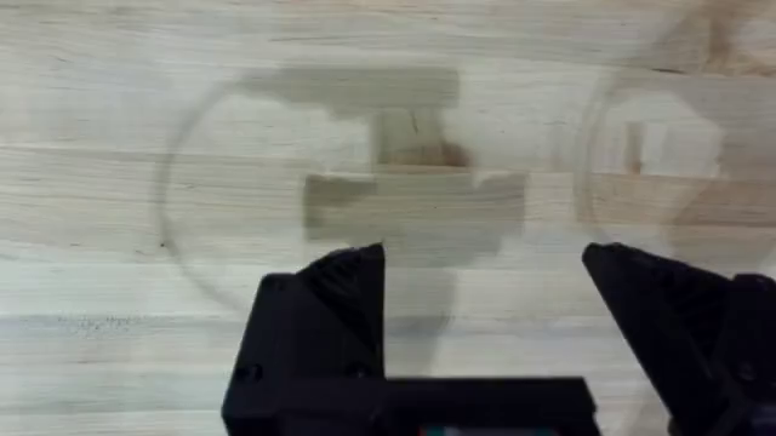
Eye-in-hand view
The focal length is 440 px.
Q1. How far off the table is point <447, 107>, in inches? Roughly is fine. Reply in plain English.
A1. Its height is 0 inches.

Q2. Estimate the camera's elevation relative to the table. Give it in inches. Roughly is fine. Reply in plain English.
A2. It's 15 inches up.

